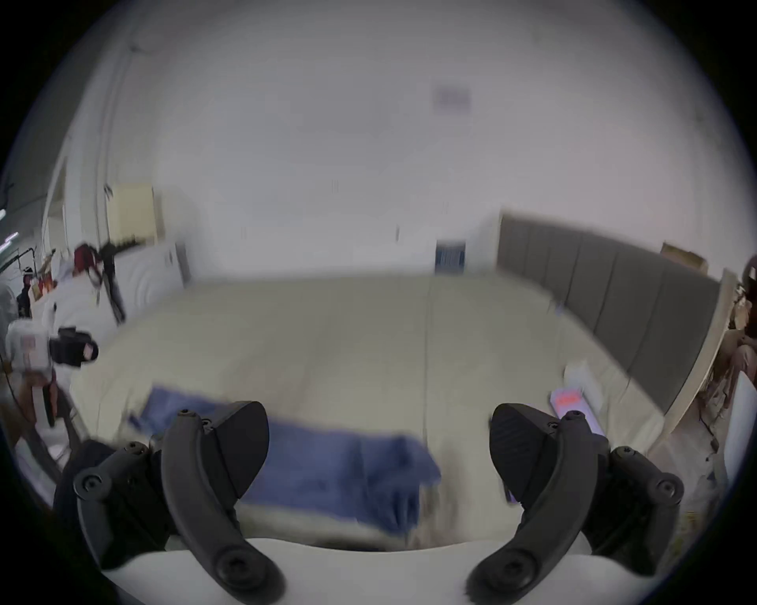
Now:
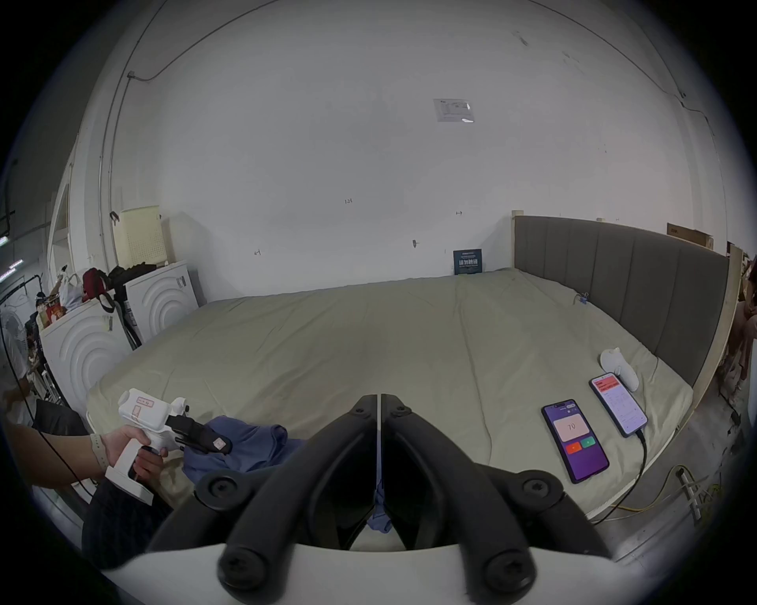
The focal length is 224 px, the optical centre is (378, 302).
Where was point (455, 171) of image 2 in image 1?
[445, 164]
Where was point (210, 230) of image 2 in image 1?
[199, 209]
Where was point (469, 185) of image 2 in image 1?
[458, 179]
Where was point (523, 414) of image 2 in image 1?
[467, 419]
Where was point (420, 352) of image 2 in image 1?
[377, 345]
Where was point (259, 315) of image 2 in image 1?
[237, 296]
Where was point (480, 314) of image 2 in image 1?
[448, 311]
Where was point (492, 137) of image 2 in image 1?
[487, 133]
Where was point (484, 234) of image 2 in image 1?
[470, 226]
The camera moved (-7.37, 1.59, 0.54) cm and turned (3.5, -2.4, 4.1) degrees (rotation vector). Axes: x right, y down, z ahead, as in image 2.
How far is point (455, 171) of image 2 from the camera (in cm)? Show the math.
Same point in image 1: (445, 164)
Lens distortion: too large to triangulate
Estimated depth ≈ 107.0 cm
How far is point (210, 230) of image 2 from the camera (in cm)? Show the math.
Same point in image 1: (199, 209)
Lens distortion: too large to triangulate
Estimated depth ≈ 125.7 cm
